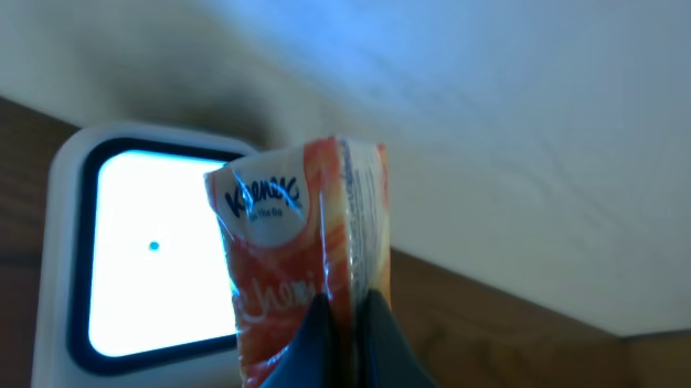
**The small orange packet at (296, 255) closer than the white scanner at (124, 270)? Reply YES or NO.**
YES

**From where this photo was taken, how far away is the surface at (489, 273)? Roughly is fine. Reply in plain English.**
The surface at (489, 273) has a depth from the camera of 393 mm.

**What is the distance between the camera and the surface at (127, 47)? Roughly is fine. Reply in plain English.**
From where the picture was taken, the surface at (127, 47) is about 162 mm away.

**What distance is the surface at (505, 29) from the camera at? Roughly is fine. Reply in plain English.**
Judging by eye, the surface at (505, 29) is 152 mm from the camera.

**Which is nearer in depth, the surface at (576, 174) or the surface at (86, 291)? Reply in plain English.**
The nearer to the camera, of the surface at (576, 174) and the surface at (86, 291), is the surface at (86, 291).

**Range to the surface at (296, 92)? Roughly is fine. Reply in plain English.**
The distance between the lens and the surface at (296, 92) is 183 mm.

